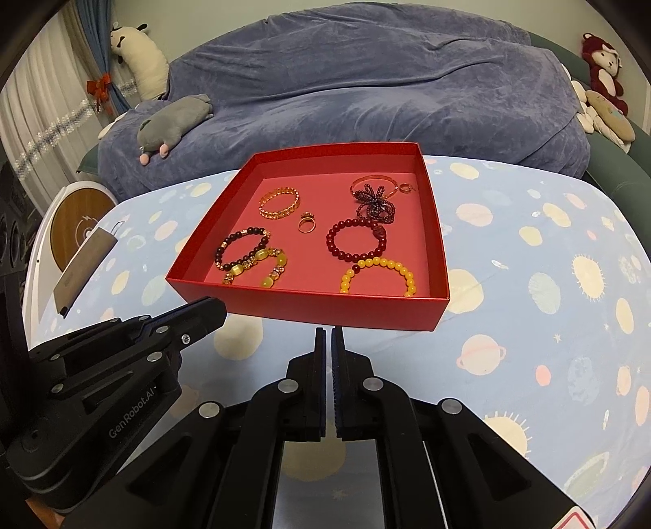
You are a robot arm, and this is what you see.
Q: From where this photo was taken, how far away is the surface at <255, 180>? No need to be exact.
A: About 35 cm.
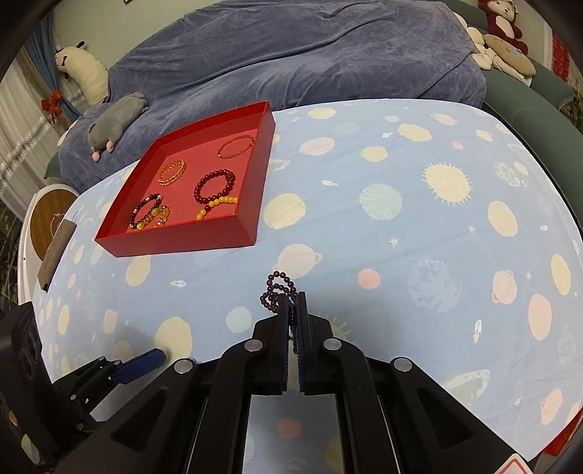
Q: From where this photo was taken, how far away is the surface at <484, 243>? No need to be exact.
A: About 17 cm.
